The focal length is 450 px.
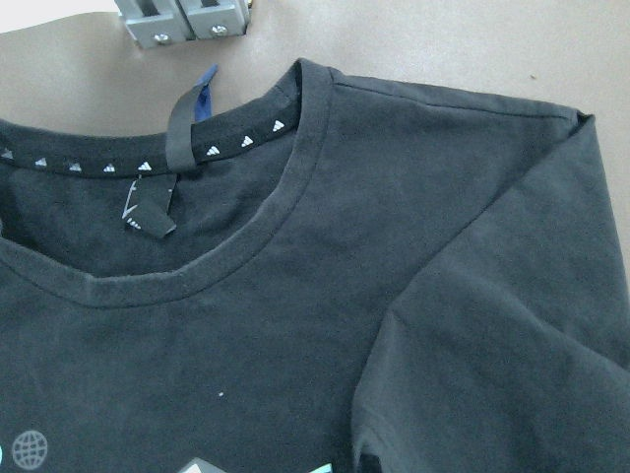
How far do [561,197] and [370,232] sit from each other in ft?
0.33

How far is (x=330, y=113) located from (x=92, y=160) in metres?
0.13

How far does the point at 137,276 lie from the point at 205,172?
0.210 feet

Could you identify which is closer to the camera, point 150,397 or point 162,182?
point 150,397

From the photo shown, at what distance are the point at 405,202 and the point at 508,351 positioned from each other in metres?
0.09

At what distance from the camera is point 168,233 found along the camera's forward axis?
0.775ft

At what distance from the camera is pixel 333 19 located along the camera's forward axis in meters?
0.27

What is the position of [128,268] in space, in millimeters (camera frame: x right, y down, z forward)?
(-96, 17, 234)

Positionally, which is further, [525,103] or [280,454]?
[525,103]

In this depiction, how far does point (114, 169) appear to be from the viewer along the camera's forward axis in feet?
0.81

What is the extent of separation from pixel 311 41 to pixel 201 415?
21.0cm

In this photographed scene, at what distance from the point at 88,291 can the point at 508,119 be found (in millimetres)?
233

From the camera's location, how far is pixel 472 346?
0.693ft

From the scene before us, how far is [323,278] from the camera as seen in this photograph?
23.1 cm

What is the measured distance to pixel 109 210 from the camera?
0.24 meters

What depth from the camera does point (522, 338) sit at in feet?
0.69

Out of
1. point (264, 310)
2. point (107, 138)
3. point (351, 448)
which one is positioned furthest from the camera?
point (107, 138)

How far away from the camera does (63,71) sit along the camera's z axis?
0.27m

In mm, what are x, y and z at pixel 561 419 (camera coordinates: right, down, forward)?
(106, 80, 197)

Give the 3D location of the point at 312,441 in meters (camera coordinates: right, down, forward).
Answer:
(-0.002, 0.096, 0.211)

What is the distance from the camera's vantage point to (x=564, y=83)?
25.0cm

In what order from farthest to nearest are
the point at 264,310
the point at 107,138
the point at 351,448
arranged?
the point at 107,138 → the point at 264,310 → the point at 351,448

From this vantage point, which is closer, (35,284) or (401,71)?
(35,284)
